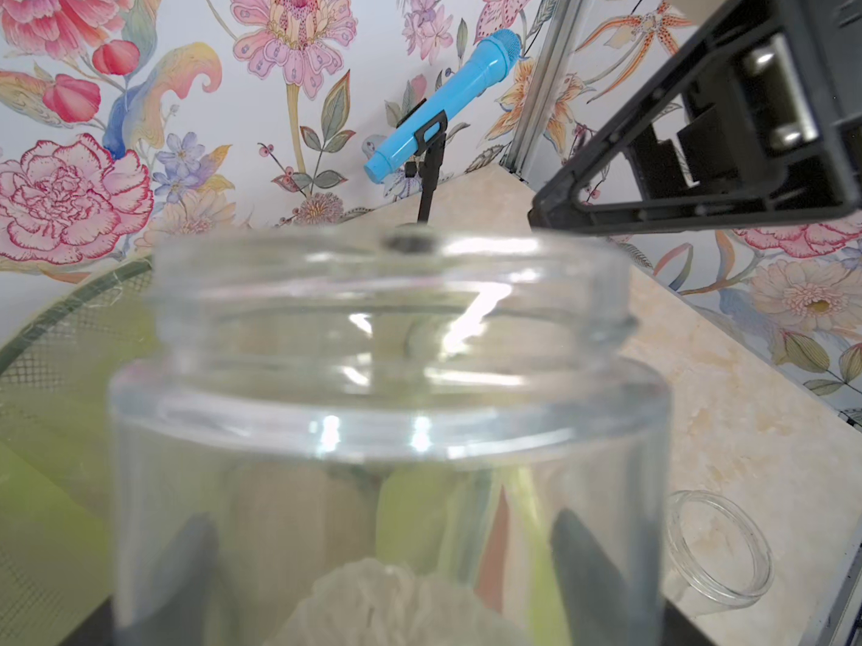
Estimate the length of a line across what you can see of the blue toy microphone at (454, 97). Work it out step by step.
Actual size ≈ 23.9 cm
Opposite edges: (372, 180), (517, 35)
Apparent size = sqrt((517 - 372)^2 + (180 - 35)^2) = 205 px
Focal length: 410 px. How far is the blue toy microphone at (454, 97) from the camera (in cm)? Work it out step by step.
Depth = focal length * actual size / apparent size = 410 * 23.9 / 205 = 47.8 cm
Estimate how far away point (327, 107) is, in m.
0.535
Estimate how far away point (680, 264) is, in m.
0.709
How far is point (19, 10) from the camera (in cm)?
32.0
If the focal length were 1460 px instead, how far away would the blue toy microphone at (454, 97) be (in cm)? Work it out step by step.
Depth = focal length * actual size / apparent size = 1460 * 23.9 / 205 = 170.2 cm
